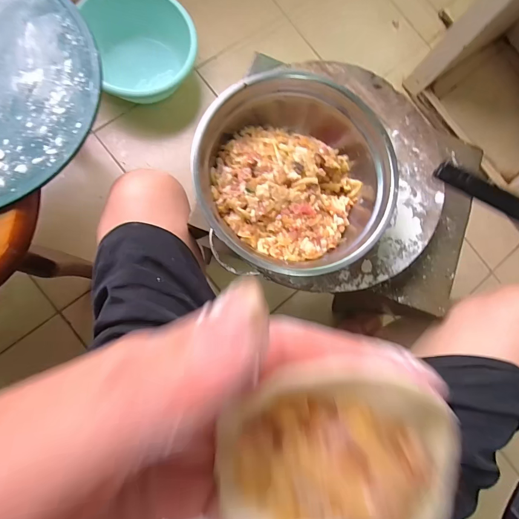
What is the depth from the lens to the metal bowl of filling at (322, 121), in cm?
36.1
